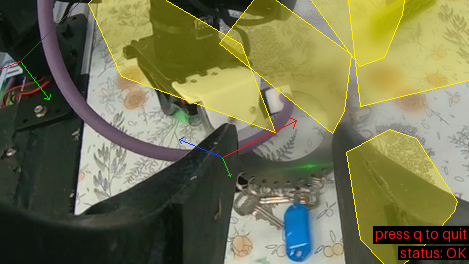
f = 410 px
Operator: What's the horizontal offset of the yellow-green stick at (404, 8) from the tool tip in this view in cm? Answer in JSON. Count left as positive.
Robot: {"left_cm": -13.6}
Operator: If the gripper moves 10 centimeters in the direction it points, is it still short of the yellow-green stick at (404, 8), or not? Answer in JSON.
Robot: {"value": true}
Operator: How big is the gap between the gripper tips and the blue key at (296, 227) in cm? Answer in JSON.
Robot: {"value_cm": 21.3}
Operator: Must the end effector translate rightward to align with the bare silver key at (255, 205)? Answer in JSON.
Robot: {"value": false}
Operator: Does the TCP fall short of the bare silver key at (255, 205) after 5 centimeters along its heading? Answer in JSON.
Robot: {"value": true}
